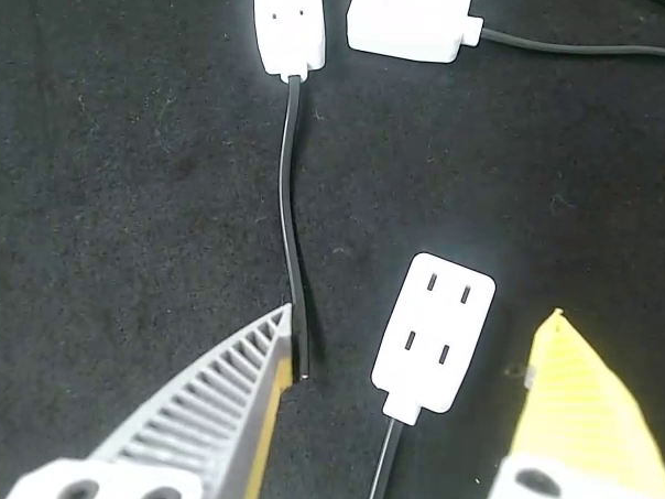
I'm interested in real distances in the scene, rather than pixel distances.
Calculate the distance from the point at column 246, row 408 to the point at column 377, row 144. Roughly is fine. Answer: Roughly 14 cm.
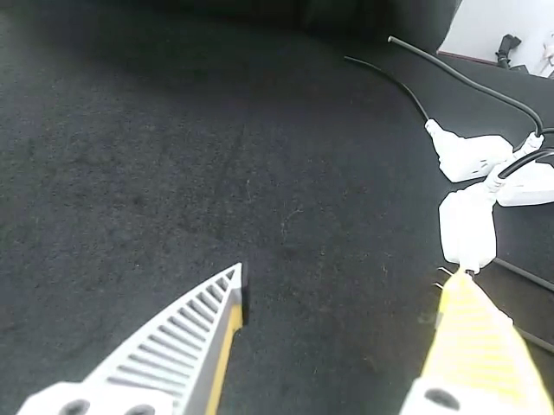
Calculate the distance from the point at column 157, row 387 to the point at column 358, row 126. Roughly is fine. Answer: Roughly 28 cm.
